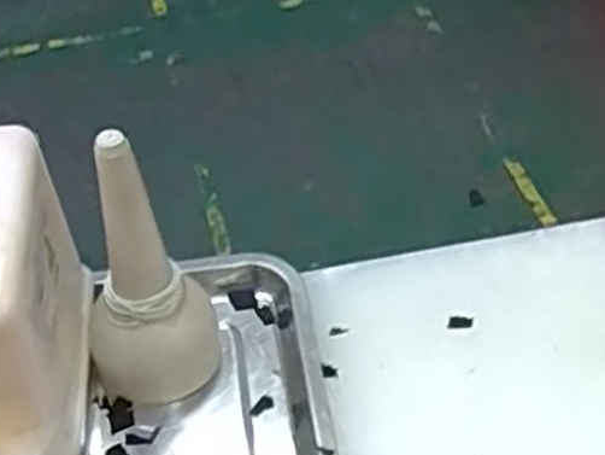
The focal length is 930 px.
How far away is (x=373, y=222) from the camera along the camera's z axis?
79.8cm

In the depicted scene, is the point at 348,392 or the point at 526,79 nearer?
the point at 348,392

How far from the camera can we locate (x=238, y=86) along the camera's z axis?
0.922m

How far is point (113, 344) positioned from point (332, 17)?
53.2 centimetres

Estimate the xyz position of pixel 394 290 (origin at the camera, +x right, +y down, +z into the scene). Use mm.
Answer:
(67, 47, 689)

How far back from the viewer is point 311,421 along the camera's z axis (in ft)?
1.964

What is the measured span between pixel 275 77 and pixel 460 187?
0.740 feet

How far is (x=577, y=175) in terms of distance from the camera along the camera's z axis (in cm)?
84.9

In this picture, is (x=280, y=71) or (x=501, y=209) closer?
(x=501, y=209)

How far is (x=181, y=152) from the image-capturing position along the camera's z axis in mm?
853

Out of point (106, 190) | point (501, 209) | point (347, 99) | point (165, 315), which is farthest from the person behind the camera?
point (347, 99)

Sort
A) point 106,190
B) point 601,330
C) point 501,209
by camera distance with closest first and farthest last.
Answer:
point 106,190, point 601,330, point 501,209

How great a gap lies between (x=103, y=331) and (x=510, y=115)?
47.2cm

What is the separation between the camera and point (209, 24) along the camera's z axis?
985 millimetres

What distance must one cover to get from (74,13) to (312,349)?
1.816 ft

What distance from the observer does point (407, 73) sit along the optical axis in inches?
37.05

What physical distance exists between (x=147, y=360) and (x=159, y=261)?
0.225ft

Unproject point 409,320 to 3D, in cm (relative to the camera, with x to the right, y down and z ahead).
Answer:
(7.6, 6.7, 67.1)

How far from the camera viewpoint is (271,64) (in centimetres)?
94.7

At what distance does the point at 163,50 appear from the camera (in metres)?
0.955

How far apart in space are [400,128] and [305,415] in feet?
1.171

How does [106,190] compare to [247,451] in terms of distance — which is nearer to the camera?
[106,190]

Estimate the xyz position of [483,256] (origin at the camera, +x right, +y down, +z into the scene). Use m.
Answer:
(0.136, 0.023, 0.718)
